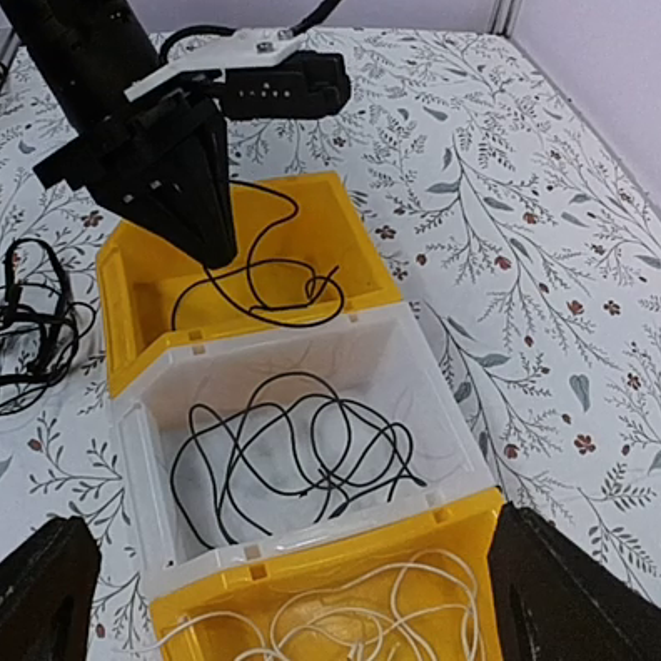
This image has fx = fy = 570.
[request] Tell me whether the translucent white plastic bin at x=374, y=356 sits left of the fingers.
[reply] No
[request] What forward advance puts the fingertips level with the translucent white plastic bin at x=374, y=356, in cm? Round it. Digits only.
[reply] 22
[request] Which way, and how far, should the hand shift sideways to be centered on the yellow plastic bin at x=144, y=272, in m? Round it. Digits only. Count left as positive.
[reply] 0.10
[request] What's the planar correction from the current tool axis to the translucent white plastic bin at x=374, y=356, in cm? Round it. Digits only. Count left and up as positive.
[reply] [-6, -11]
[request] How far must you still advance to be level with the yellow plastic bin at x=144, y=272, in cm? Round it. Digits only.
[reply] 31
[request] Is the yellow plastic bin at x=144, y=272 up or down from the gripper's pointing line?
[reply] down
